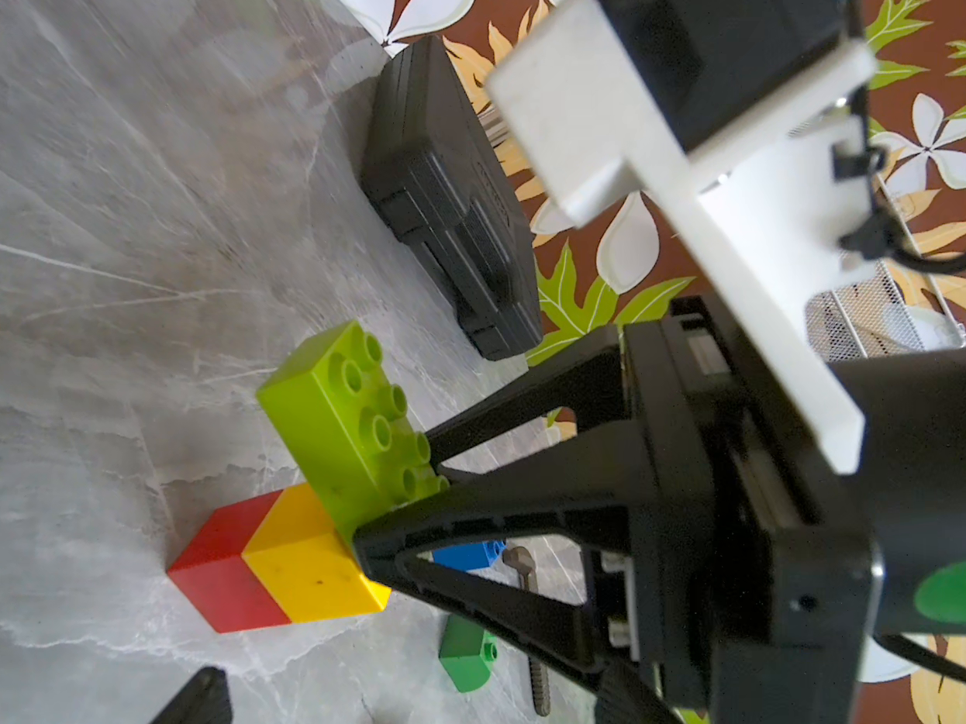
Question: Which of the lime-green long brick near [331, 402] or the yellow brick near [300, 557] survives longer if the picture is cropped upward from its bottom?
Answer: the lime-green long brick

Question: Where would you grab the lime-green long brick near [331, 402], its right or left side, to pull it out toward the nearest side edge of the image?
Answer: left

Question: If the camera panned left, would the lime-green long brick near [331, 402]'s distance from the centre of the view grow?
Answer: no

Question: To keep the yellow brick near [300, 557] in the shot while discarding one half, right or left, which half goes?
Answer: right

